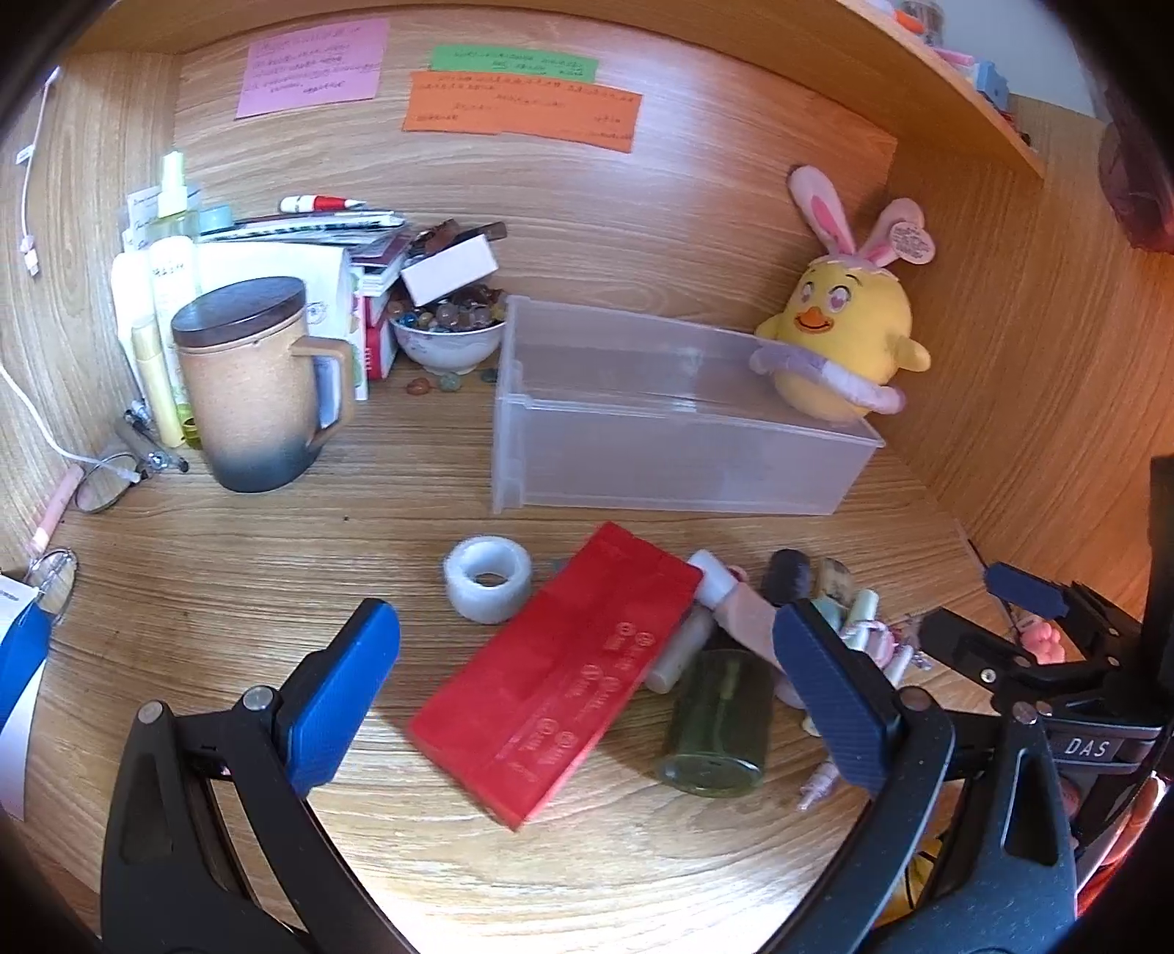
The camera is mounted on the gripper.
- In cm, what is the displacement from the camera's optical center to the yellow plush chick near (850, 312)? Use the axes x forward, y left, z up.
= (34.7, -24.3, 14.9)
- Relative to the camera, where is the red pouch? Axes are x forward, y left, z up; units are cm.
= (14.4, 1.9, -8.1)
- Along the camera axes (x forward, y left, z up), how far is the white tape roll from the camera in each direction? Give signed values in cm.
= (20.6, 5.1, -3.8)
